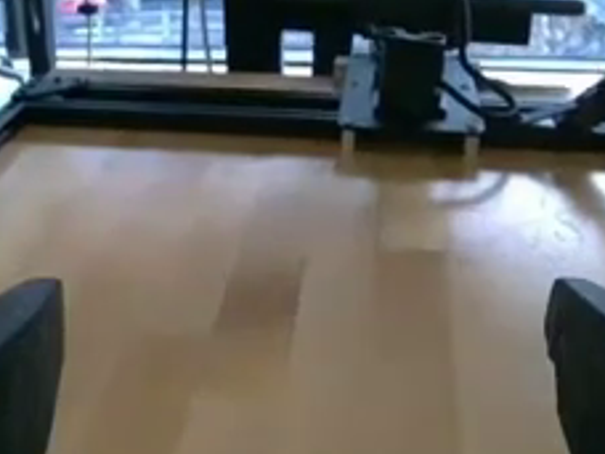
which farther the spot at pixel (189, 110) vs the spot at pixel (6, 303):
The spot at pixel (189, 110)
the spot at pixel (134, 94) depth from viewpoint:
84.1 cm
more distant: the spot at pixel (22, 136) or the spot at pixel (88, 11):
The spot at pixel (88, 11)
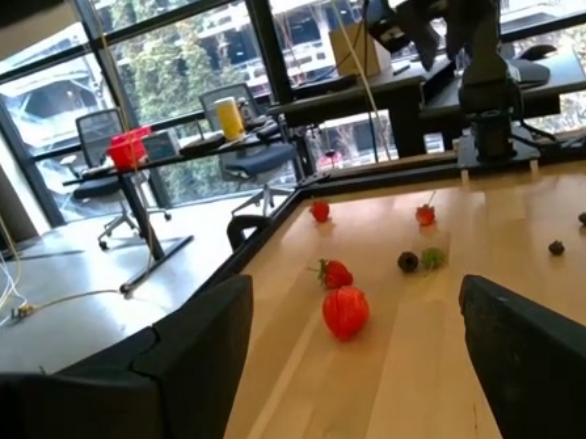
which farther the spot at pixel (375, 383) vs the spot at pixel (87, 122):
The spot at pixel (87, 122)
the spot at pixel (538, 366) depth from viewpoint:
7.1 cm
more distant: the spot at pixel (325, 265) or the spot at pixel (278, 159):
The spot at pixel (278, 159)
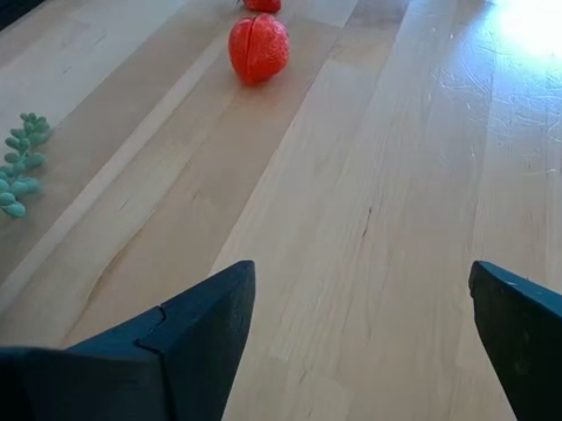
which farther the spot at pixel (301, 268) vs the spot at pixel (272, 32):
The spot at pixel (272, 32)
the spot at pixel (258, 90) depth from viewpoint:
29.5 cm
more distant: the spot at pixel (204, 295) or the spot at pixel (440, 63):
The spot at pixel (440, 63)
